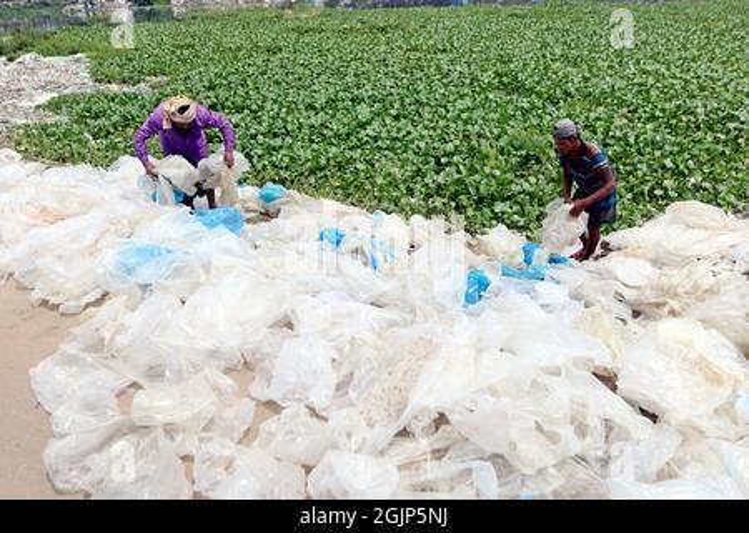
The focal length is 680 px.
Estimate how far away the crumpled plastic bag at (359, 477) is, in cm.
283.4
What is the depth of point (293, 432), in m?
3.17
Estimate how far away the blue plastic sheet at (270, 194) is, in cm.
617.6
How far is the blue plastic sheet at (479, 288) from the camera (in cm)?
435.9
